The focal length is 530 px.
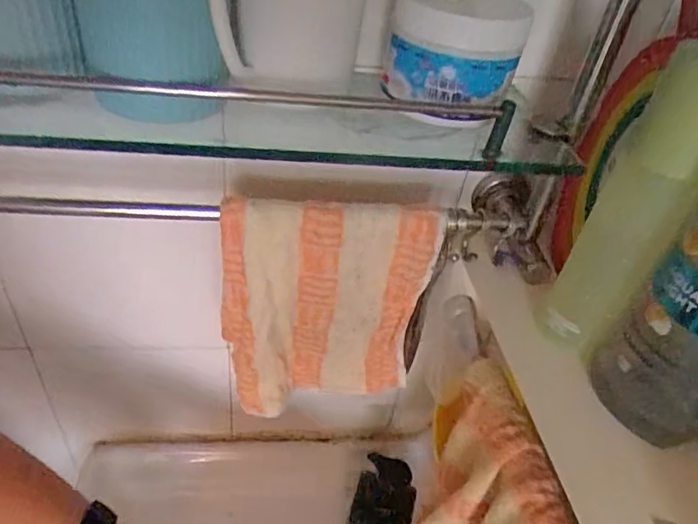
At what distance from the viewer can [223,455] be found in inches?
24.74

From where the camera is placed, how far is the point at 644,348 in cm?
27.9

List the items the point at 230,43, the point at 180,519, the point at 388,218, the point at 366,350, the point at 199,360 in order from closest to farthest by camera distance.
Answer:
the point at 230,43, the point at 388,218, the point at 366,350, the point at 199,360, the point at 180,519

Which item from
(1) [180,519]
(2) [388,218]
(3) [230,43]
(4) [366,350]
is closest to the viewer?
(3) [230,43]

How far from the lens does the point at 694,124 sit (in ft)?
0.82

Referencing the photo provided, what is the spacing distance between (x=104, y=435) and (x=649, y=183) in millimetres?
604

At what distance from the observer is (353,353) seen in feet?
1.47

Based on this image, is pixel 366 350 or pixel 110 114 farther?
pixel 366 350

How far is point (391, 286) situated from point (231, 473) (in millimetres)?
363

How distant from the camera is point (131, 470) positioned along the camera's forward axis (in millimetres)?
611

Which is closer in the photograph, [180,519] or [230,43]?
[230,43]

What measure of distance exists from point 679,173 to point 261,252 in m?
0.25

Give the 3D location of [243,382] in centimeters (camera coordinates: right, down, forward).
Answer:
(-8.9, 10.2, 43.5)

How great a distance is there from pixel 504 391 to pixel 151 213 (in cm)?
28.6

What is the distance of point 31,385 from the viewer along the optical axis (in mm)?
536

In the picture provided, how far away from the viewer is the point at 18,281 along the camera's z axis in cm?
47.1

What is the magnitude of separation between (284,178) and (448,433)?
24.6 centimetres

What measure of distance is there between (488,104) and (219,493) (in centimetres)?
53.2

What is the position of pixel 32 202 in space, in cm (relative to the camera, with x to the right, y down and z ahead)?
(-20.7, -3.9, 33.6)

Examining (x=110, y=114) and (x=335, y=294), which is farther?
(x=335, y=294)

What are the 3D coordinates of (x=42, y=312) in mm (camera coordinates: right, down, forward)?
(-299, 49, 497)

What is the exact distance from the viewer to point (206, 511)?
615 millimetres

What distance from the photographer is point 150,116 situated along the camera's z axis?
0.29 meters
